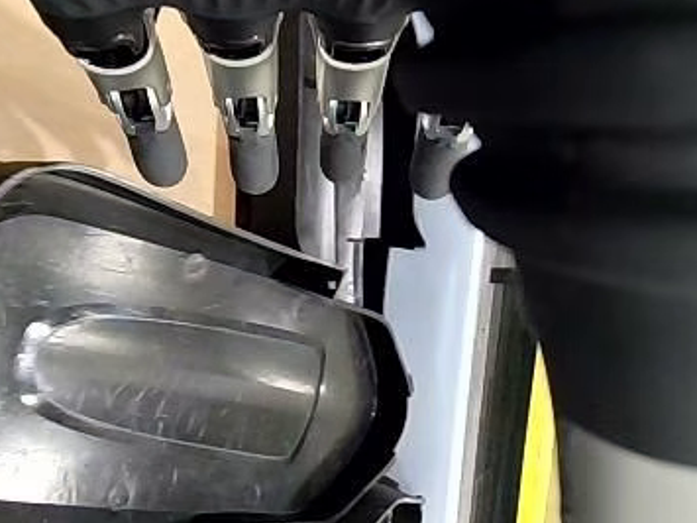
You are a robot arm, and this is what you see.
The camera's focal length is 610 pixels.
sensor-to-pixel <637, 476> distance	6.1 centimeters
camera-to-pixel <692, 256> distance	5.2 centimeters
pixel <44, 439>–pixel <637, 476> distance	19.5 centimeters
